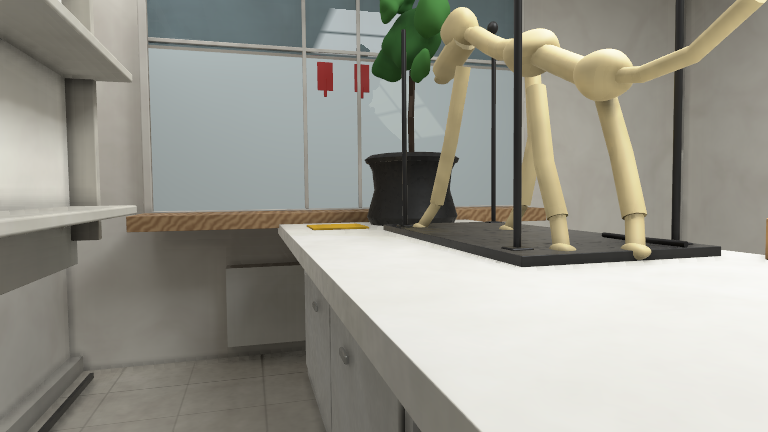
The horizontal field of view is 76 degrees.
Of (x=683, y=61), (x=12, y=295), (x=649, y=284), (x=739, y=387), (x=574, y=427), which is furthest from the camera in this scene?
(x=12, y=295)

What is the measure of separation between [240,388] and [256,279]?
2.120ft

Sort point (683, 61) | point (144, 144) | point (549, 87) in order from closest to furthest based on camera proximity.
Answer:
point (683, 61) < point (144, 144) < point (549, 87)

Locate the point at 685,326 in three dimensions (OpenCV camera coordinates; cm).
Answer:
(36.8, 13.5, 59.7)

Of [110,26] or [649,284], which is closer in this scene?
[649,284]

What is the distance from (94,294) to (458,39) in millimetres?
2524

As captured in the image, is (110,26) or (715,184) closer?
(110,26)

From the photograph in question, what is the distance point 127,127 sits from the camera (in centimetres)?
292.5

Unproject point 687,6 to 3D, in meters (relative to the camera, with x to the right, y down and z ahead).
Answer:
(2.456, -1.695, 3.957)

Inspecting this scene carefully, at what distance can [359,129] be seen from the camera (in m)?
3.187

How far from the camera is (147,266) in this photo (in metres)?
2.987

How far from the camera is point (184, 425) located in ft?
7.282

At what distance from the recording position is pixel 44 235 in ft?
3.300

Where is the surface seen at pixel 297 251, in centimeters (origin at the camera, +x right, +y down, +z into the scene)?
(-29.1, 12.0, 164.7)

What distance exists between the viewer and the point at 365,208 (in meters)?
3.201

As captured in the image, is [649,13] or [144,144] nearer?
[144,144]

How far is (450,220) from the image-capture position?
246.7 cm

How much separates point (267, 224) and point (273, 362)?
0.956 m

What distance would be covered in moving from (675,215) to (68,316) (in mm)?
3134

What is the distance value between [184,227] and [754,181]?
3.785 metres

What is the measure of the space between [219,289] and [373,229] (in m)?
1.393

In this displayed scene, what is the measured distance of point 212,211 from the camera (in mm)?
2951

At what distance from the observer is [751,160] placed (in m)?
3.482
